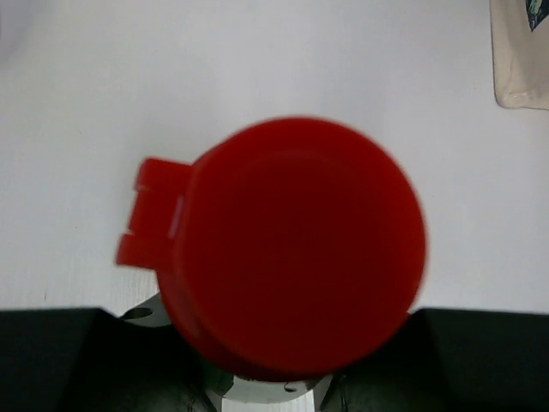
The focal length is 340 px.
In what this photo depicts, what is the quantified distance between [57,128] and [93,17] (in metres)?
0.089

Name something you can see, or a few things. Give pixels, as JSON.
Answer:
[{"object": "red-capped green bottle", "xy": [296, 249]}]

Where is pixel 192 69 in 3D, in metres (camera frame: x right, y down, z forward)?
(-0.061, -0.103, 0.245)

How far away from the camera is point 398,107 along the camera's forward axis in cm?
25.8

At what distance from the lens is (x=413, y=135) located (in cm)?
25.6

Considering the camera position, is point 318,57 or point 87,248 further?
point 318,57

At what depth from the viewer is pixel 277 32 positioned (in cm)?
25.8

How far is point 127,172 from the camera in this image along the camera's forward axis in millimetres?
227

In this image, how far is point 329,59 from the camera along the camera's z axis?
25.9 centimetres

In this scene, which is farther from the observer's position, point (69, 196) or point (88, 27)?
point (88, 27)

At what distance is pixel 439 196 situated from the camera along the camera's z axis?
0.249 meters

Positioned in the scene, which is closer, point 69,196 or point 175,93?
point 69,196

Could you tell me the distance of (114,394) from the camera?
31mm

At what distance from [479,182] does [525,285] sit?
0.083 meters

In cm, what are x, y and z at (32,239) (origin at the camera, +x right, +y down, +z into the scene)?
(-15.7, 1.9, 21.3)

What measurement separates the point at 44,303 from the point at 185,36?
0.208 m

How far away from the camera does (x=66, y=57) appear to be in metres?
0.236

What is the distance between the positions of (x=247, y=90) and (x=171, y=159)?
7.5cm
